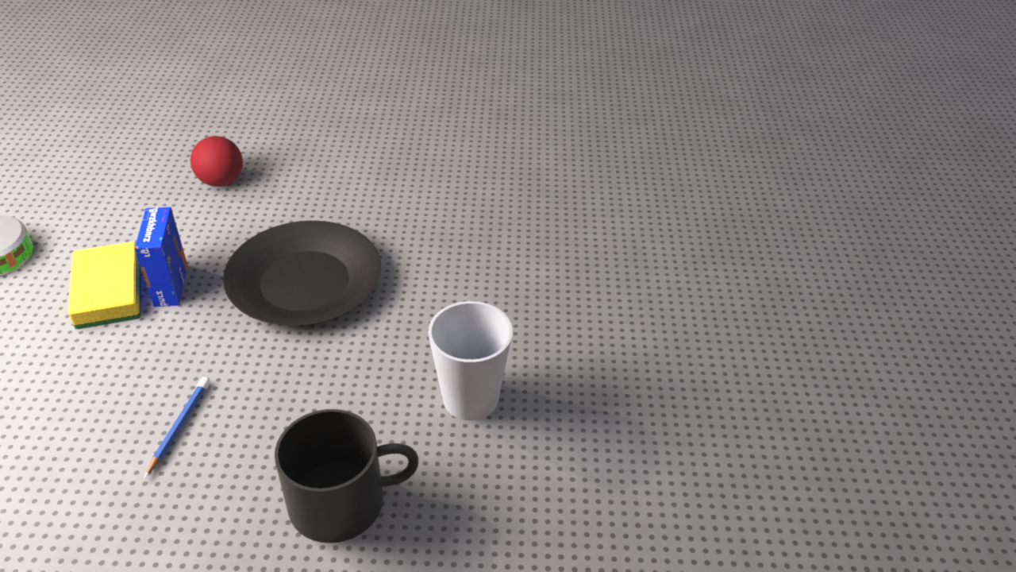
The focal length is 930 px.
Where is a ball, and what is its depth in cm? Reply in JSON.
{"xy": [216, 161], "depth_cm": 119.2}
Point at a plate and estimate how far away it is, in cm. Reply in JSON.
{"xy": [302, 272], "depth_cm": 111.4}
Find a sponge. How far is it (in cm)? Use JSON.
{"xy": [105, 286], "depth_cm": 105.5}
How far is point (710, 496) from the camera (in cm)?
90.1
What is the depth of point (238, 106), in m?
1.380
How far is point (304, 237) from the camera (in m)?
1.149
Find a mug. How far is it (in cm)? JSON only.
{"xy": [332, 462], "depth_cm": 91.5}
